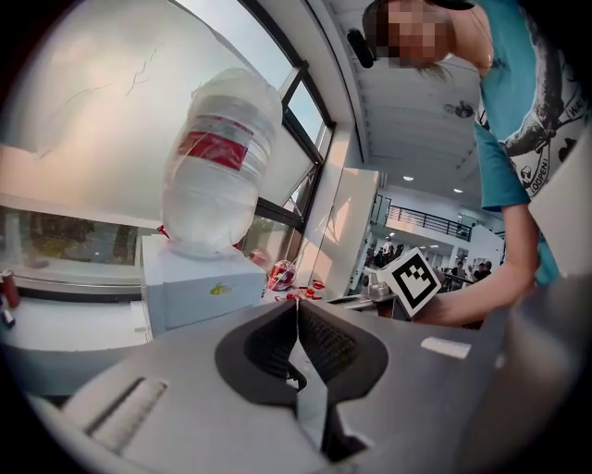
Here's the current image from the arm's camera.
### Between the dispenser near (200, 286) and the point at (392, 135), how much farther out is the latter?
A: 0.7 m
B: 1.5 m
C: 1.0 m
B

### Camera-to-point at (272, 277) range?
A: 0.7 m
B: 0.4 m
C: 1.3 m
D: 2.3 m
C

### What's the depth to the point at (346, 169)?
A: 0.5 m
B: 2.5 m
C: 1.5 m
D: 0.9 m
C

